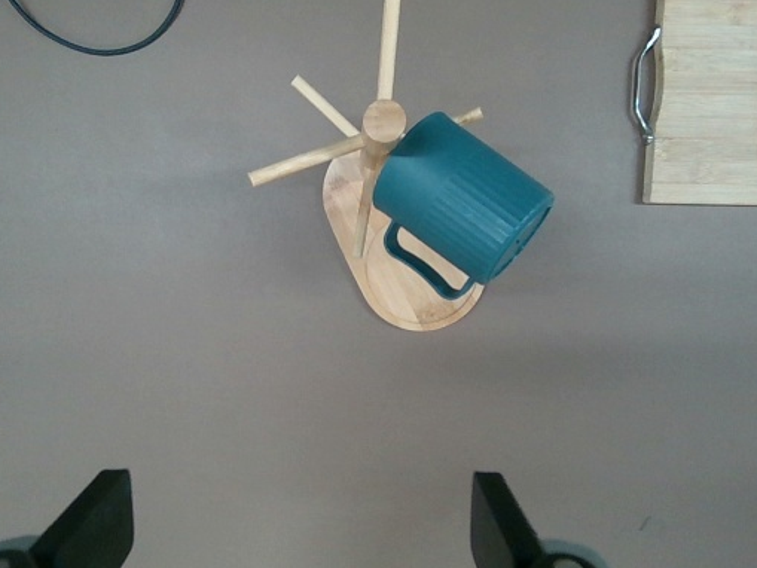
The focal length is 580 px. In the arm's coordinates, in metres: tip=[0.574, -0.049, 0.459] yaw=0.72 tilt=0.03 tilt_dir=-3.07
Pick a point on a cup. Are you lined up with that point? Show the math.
Cup: at (446, 189)
Going straight down, the gripper lands at: (338, 315)
Gap right in the picture ≈ 0.072 m
Gap up in the picture ≈ 0.107 m
Picture right, in the arm's axes = (cos(yaw), sin(yaw)) = (cos(0.72), sin(0.72)) = (0.752, 0.659)
Picture up, in the arm's axes = (-sin(yaw), cos(yaw)) = (-0.659, 0.752)
Move = gap right × picture right + gap up × picture up = 0.072 × (0.752, 0.659) + 0.107 × (-0.659, 0.752) = (-0.016, 0.128) m
New position = tip + move = (0.574, -0.049) + (-0.016, 0.128) = (0.558, 0.079) m
Length of the move = √((-0.016)² + 0.128²) = 0.129 m
Lined up (within 0.02 m)? 0.129 ≥ 0.02, so no
